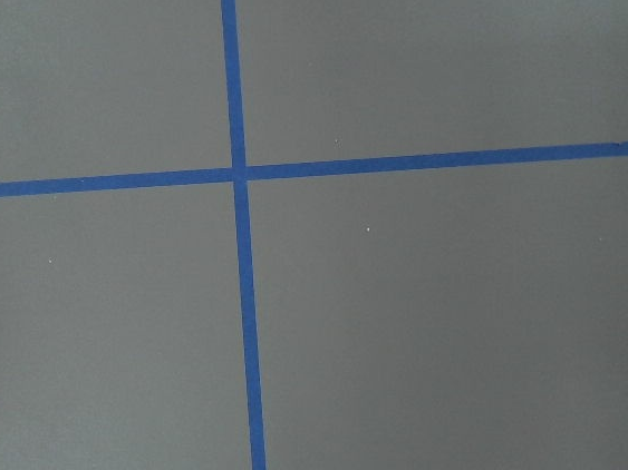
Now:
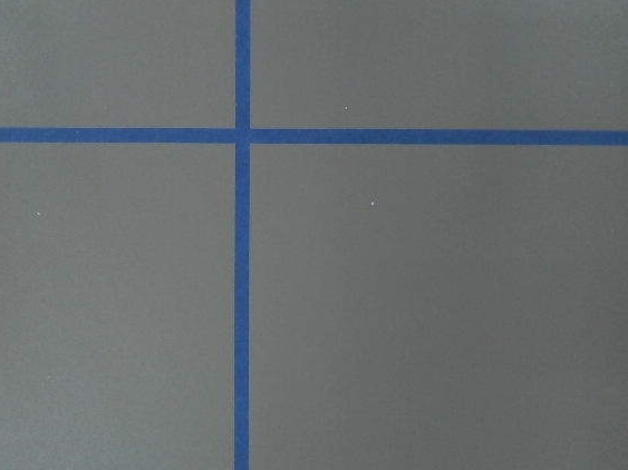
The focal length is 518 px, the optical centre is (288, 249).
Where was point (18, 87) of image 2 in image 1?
[23, 143]
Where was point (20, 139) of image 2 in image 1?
[28, 192]
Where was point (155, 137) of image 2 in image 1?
[156, 181]
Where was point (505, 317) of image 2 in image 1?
[505, 330]
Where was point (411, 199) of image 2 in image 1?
[404, 223]
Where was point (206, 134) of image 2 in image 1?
[205, 174]
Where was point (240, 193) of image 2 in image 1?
[241, 228]
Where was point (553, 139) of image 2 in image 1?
[537, 156]
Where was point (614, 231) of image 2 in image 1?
[602, 239]
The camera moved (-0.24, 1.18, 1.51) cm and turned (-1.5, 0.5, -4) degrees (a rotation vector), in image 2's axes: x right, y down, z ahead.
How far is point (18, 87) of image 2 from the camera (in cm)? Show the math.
Same point in image 1: (23, 143)
Lens distortion: small
Without the rotation = (23, 143) rotated by (1.5, -0.5, 4) degrees = (24, 110)
Shift in y = 110 - 87 = 23 px
Pixels from centre = 110 - 249 = -139 px
Depth = (focal length * move down - pixels from centre * move ahead) / shift = (518 * 1.18 - (-139) * 1.51) / 23 = (611.24 - (-209.89)) / 23 = 821.13 / 23 = 35.7 cm
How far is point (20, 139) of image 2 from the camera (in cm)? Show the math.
Same point in image 1: (28, 192)
Lens distortion: small
Without the rotation = (28, 192) rotated by (1.5, -0.5, 4) degrees = (26, 160)
Shift in y = 160 - 139 = 21 px
Pixels from centre = 160 - 249 = -89 px
Depth = (focal length * move down - pixels from centre * move ahead) / shift = (518 * 1.18 - (-89) * 1.51) / 21 = (611.24 - (-134.39)) / 21 = 745.63 / 21 = 35.5 cm
